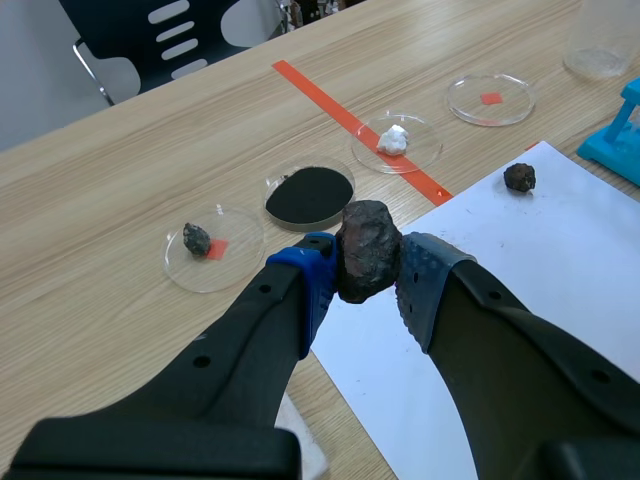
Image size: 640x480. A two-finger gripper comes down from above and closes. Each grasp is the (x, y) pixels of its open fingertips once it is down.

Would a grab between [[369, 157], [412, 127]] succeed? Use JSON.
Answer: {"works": true}

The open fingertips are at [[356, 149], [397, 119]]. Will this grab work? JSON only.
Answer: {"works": false, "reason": "misses"}

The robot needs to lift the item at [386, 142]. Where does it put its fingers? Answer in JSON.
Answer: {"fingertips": [[376, 136], [416, 152]]}

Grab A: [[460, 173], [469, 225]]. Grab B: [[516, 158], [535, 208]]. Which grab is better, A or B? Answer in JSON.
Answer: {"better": "B", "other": "misses"}

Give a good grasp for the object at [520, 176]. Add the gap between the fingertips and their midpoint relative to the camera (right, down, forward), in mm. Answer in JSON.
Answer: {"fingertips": [[489, 174], [545, 190]], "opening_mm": 49, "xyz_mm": [173, -58, 351]}

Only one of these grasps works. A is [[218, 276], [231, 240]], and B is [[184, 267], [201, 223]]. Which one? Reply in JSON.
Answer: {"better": "B", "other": "misses"}

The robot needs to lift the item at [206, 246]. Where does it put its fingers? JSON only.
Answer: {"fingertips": [[177, 245], [221, 244]]}

